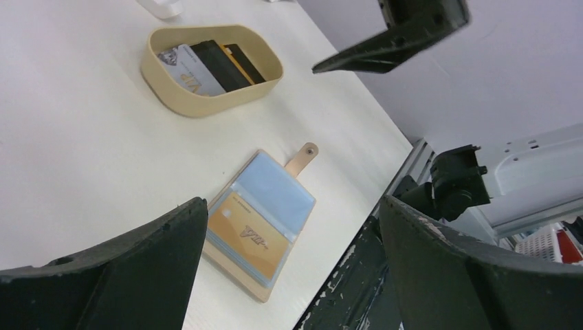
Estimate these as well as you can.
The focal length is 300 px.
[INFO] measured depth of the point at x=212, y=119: 36.3 centimetres
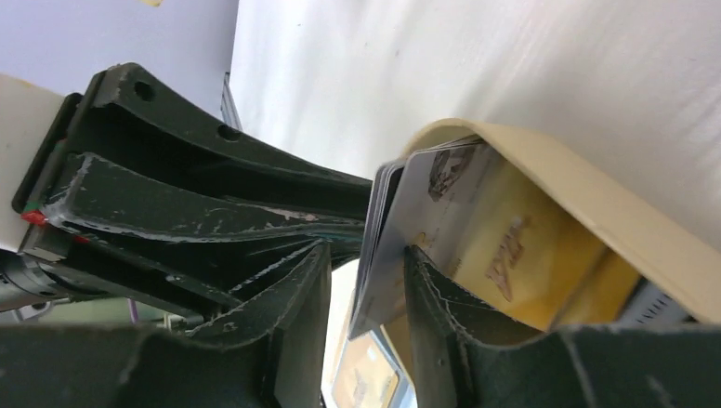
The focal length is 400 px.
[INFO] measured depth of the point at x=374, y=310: 16.0 centimetres
